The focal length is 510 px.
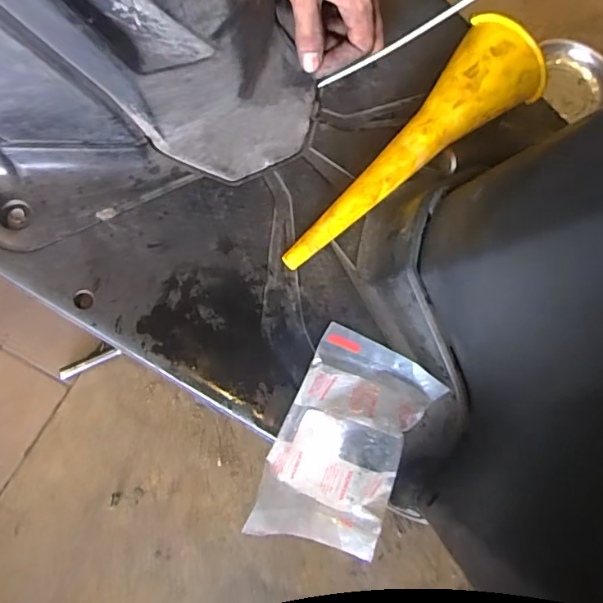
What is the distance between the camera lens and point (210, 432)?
0.615 meters

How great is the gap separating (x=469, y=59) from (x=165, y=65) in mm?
214

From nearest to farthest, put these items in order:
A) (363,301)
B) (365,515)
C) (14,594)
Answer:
(365,515)
(363,301)
(14,594)

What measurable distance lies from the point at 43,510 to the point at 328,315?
0.446 meters

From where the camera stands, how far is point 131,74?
295 millimetres

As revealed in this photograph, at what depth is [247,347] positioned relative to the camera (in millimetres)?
365

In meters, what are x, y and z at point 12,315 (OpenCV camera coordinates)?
(-0.358, 0.017, 0.635)

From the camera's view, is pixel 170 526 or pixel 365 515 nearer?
pixel 365 515

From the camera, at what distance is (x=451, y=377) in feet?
1.126

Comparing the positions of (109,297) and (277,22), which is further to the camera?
(277,22)

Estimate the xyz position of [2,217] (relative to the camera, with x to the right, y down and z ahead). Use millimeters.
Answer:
(-200, -56, 343)

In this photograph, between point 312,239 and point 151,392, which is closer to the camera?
point 312,239

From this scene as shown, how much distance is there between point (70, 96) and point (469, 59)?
0.890 ft

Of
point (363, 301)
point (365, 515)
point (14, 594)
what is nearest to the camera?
point (365, 515)

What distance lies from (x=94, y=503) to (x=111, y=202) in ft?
1.307

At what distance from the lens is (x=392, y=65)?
16.45 inches

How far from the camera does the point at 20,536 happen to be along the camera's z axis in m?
0.584

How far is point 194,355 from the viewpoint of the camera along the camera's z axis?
355 mm

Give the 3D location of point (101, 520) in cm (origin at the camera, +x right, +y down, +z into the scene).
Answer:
(-23.0, 25.2, 58.8)

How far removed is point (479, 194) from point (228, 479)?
1.494 feet

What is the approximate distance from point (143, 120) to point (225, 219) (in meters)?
0.086

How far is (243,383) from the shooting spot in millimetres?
359

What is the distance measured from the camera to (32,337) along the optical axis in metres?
0.631
